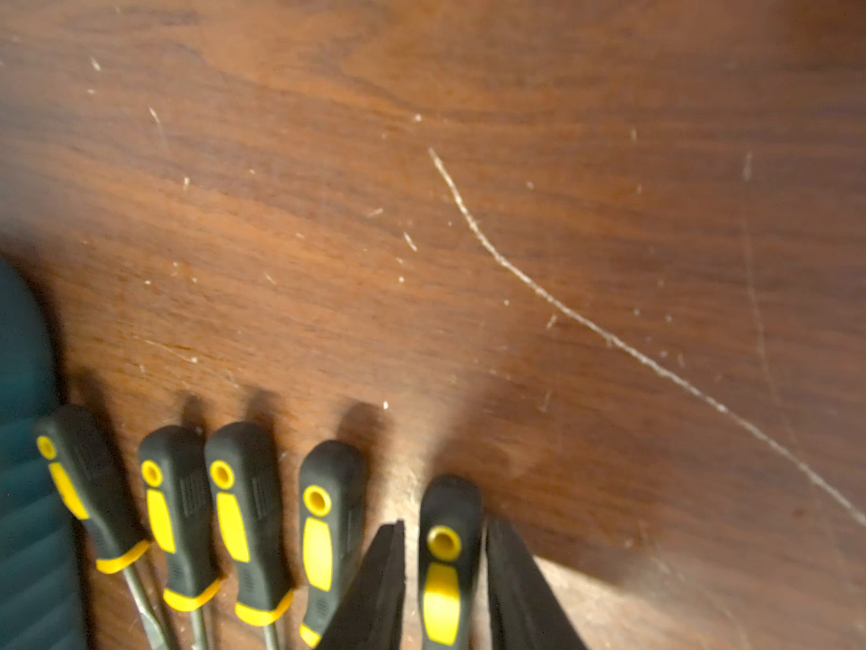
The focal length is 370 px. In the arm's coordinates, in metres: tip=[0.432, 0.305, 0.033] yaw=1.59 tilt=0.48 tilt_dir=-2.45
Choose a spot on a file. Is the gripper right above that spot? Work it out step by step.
File: at (441, 598)
Going straight down, the gripper lands at: (445, 550)
Offset right in the image ~ 0.000 m
Offset up in the image ~ -0.011 m
Image right, in the arm's axes = (cos(yaw), sin(yaw)) = (cos(1.59), sin(1.59)) = (-0.019, 1.000)
Image up, in the arm's axes = (-sin(yaw), cos(yaw)) = (-1.000, -0.019)
Move = offset right * image right + offset up * image up = 0.000 * (-0.019, 1.000) + (-0.011) * (-1.000, -0.019) = (0.011, 0.000) m
New position = tip + move = (0.432, 0.305) + (0.011, 0.000) = (0.443, 0.305) m
Length of the move = sqrt(0.011**2 + 0.000**2) = 0.011 m
Lined up (within 0.02 m)? 0.011 < 0.02, so yes
